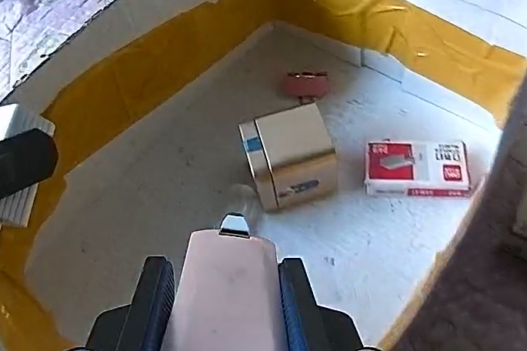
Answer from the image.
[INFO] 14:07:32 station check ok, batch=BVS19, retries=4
**depth of the rounded pink case at x=223, y=320**
0.099 metres

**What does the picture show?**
It shows a view from a gripper holding something pink above a taped, pale-floored box with a small brown carton, a printed packet and a clip inside.

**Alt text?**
A gripper holds a pink object over an open box containing a few small items.

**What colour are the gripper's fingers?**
The gripper's fingers are black.

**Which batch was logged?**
The logged batch was BVS19.

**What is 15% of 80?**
It's 12

